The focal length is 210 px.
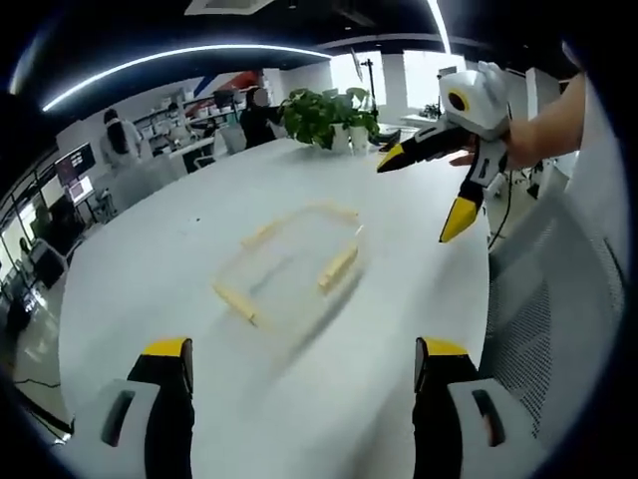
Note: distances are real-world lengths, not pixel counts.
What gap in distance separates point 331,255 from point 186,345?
252mm

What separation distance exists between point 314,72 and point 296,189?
5.077 meters

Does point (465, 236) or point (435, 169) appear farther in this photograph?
point (435, 169)

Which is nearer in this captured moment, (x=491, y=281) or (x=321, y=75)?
(x=491, y=281)

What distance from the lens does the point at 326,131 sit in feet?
2.328

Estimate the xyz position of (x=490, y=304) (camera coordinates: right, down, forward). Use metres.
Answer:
(0.244, 0.086, 0.206)

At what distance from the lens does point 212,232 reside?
1.389 feet

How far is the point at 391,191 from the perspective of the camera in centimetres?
47.2

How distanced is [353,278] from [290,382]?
15.6 cm

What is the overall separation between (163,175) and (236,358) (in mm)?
1302

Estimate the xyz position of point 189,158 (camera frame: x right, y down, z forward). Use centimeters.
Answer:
(-202.5, -137.5, 280.8)

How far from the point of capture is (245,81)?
363.9 centimetres

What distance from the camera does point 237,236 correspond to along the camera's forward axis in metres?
0.394

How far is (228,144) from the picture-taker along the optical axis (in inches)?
79.27

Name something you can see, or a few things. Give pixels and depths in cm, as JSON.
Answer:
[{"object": "wide white round-edged table", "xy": [150, 259], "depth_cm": 37.3}, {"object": "leafy green potted plant", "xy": [324, 110], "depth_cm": 65.6}]

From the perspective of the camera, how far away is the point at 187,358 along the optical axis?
82mm

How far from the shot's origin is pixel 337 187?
51.5 cm

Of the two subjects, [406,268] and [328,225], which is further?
[328,225]
